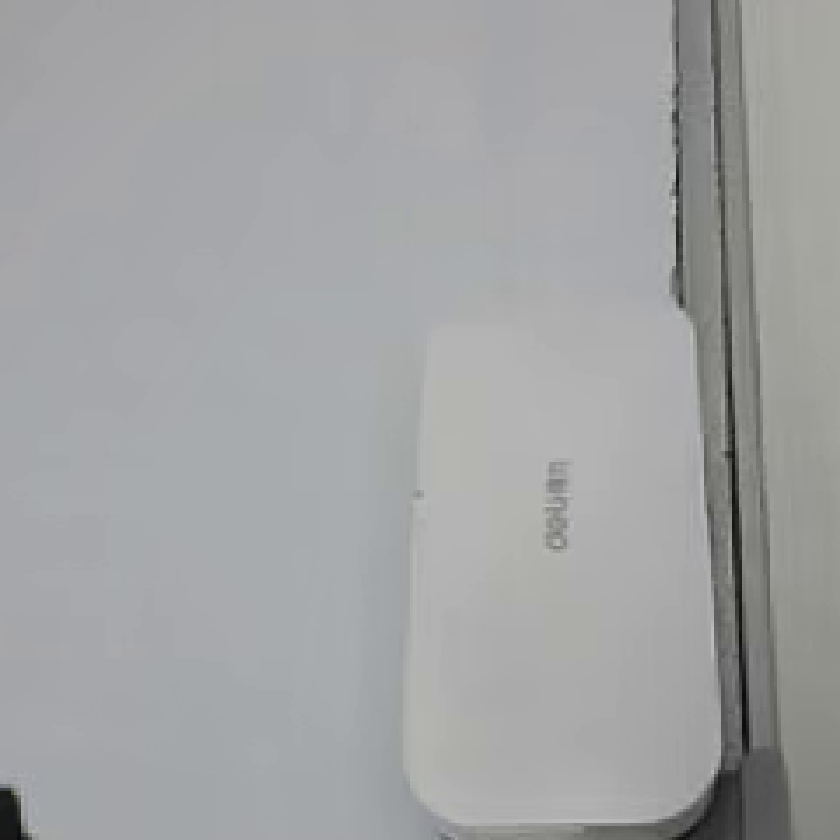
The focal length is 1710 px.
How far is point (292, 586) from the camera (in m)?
0.393
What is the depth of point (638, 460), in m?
0.368
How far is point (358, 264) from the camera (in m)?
0.444
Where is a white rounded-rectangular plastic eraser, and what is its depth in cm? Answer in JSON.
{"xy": [561, 705], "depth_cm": 34.0}
